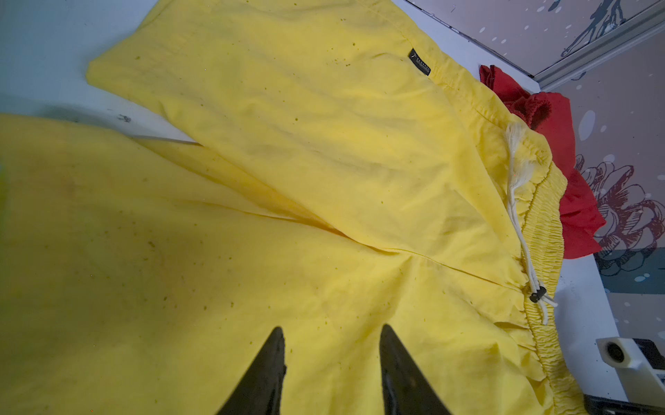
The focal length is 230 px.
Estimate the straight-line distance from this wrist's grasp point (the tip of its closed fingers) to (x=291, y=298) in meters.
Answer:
0.08

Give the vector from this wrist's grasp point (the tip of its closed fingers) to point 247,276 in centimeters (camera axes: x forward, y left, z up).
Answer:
(6.1, 5.5, 0.5)

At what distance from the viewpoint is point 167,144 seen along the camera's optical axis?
15.7cm

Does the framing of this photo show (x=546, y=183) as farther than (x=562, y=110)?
No

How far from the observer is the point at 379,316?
191 millimetres

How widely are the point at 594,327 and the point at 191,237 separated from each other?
0.65m

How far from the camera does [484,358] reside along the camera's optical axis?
22.8 cm

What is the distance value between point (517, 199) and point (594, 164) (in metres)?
0.45

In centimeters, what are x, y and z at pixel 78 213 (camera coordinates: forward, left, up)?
(12.7, 13.7, -0.6)

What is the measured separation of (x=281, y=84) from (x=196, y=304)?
172mm

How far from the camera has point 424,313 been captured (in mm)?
216

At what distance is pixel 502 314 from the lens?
0.878 feet

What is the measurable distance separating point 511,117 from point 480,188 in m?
0.12

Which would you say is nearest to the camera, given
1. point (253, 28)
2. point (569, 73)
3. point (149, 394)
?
point (149, 394)

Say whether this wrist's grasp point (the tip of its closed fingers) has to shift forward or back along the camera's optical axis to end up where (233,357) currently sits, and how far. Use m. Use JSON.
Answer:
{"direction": "forward", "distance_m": 0.048}

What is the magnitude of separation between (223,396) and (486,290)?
0.27 meters

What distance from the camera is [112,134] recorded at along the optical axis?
138 millimetres

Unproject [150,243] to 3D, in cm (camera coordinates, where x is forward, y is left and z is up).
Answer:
(13.9, 10.8, -2.3)

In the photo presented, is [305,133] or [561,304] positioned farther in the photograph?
[561,304]

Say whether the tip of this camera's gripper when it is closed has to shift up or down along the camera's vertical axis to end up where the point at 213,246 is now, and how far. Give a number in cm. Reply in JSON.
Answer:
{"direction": "up", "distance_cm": 2.4}

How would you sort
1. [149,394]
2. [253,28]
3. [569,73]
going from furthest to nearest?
1. [569,73]
2. [253,28]
3. [149,394]

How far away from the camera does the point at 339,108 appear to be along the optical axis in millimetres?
232

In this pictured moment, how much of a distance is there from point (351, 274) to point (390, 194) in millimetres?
88

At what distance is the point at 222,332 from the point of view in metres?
0.14

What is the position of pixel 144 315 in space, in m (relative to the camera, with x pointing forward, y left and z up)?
(0.130, 0.104, -0.059)

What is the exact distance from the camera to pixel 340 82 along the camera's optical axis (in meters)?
0.24

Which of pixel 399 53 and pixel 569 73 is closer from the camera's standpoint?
pixel 399 53
